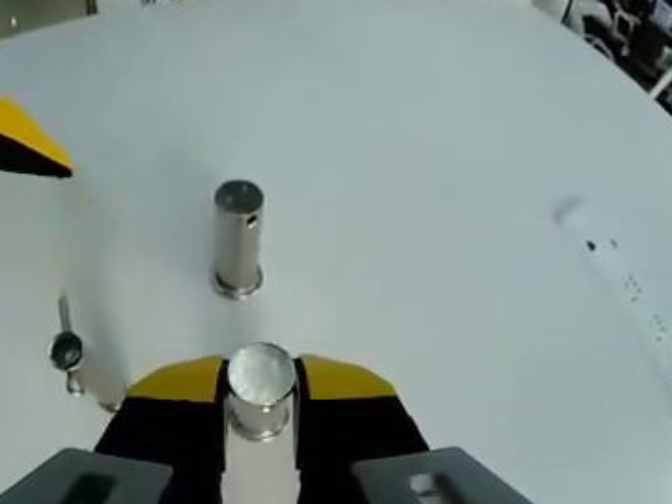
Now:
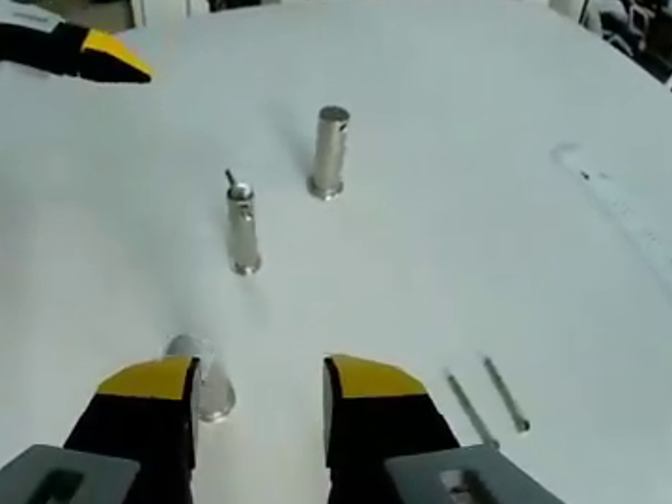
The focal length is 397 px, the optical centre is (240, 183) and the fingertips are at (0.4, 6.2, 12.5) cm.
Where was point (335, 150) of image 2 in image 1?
[245, 247]
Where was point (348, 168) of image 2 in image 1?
[268, 253]
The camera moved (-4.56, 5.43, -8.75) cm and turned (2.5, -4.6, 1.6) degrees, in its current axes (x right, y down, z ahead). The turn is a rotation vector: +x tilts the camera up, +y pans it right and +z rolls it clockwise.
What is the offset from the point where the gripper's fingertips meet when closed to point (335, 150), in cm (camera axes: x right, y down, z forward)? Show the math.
Match in image 1: (245, 247)
Lens distortion: small
Corrected for the turn = (245, 247) rotated by (-2.5, 4.6, -1.6) degrees = (279, 265)
Parallax in y = 265 - 150 = 115 px
Pixels from centre = 265 - 183 = 82 px
Depth = (focal length * move down - pixels from centre * move ahead) / parallax = (397 * 5.43 - 82 * (-8.75)) / 115 = (2155.71 - (-717.5)) / 115 = 2873.21 / 115 = 25.0 cm
Right of the camera = (x - centre x) * depth / focal length = (335 - 240) * 25.0 / 397 = 6.0 cm
Down from the camera = (y - centre y) * depth / focal length = (150 - 183) * 25.0 / 397 = -2.1 cm
From the fingertips = (right, down, depth) - fingertips = (6.0, -2.1, 25.0) - (0.4, 6.2, 12.5) = (5.6, -8.3, 12.5) cm
Would closing now pinch that exact spot? no
